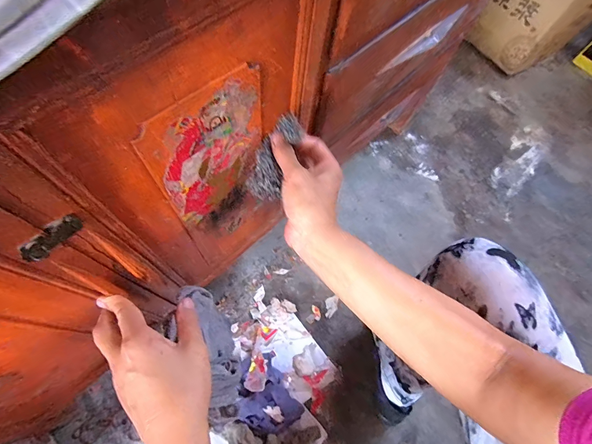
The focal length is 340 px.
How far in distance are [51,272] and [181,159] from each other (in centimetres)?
13.9

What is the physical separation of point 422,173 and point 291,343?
596 millimetres

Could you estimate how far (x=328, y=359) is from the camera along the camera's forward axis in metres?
0.776

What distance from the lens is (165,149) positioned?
27.7 cm

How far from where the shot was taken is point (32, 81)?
163mm

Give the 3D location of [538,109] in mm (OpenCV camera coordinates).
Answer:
(774, -358, 1078)

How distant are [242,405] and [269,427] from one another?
0.073 meters

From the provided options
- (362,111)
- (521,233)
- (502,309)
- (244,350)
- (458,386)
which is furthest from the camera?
(521,233)

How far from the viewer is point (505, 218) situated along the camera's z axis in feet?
3.091

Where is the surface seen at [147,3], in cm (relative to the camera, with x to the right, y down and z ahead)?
(-7.9, -11.6, 17.9)

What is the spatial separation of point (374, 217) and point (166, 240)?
640 millimetres

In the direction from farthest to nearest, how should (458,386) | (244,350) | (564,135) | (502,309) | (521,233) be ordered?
(564,135), (521,233), (244,350), (502,309), (458,386)

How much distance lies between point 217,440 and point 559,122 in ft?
4.245

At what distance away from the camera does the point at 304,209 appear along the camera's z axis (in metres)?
0.343

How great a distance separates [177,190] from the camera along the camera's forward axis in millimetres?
333

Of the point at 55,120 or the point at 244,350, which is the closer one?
the point at 55,120

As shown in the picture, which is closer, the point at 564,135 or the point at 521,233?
the point at 521,233

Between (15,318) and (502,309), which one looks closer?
(15,318)

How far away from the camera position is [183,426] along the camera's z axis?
262mm

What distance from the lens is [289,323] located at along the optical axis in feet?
2.602

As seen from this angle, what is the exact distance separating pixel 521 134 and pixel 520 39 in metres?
0.286

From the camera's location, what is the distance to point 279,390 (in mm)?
725

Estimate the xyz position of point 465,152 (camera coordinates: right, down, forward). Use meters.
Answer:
(0.503, -0.206, 1.004)
